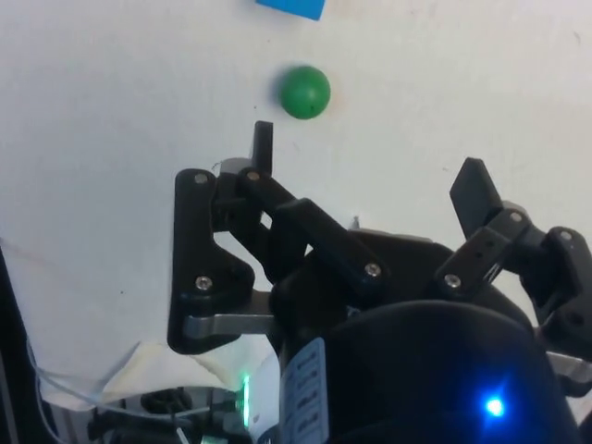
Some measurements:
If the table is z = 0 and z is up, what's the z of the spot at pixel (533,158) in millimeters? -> 0
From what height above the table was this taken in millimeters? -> 468
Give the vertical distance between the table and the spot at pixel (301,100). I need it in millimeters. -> 38
